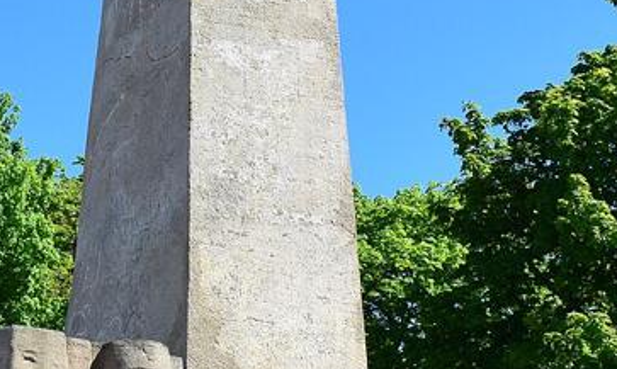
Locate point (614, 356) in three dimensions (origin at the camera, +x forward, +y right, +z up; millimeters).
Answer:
(16977, 3694, -2072)

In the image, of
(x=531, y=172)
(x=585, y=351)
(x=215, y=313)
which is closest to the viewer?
(x=215, y=313)

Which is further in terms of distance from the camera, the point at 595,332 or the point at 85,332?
the point at 595,332

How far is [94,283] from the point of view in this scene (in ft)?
25.9

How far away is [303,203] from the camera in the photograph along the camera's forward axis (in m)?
7.64

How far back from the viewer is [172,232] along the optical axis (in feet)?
23.9

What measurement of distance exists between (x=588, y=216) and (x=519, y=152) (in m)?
2.20

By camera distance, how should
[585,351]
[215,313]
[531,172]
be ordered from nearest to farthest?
[215,313], [585,351], [531,172]

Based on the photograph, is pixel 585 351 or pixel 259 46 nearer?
pixel 259 46

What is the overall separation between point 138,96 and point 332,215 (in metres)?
1.34

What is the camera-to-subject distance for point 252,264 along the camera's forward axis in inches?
286

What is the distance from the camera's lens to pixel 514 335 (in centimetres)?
1947

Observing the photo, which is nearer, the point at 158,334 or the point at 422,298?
the point at 158,334

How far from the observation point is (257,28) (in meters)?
7.97

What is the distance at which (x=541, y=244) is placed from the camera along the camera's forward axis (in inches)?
763

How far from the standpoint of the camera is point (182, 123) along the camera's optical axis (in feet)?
24.6

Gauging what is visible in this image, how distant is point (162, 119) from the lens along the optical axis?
7.69 m

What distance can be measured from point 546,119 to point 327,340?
12.9m

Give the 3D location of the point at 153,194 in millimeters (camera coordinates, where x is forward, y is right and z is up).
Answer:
(7540, -848, -56)

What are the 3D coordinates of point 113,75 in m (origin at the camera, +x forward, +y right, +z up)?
(8.28, -1.18, 0.66)

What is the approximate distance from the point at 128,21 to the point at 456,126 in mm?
13333

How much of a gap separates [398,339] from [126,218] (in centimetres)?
1540

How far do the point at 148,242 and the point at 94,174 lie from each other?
0.99 m
